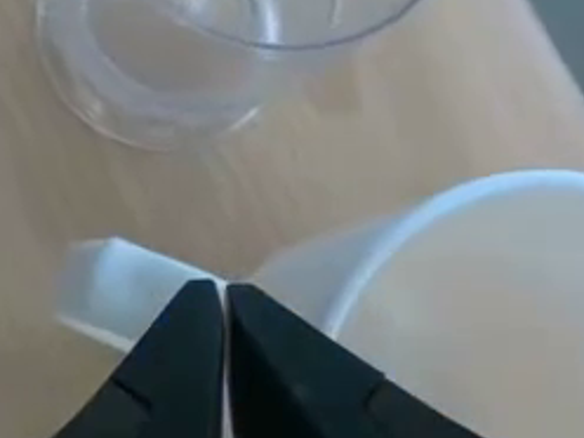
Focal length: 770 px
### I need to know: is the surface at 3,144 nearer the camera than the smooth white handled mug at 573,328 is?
no

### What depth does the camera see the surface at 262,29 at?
approximately 21.4 centimeters

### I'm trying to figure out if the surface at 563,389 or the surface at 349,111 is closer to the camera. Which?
the surface at 563,389

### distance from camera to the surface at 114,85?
approximately 19.6 centimeters

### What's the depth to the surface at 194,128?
approximately 20.2 centimeters

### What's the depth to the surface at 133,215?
approximately 19.3 centimeters

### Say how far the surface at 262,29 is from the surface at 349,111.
approximately 3.4 centimeters

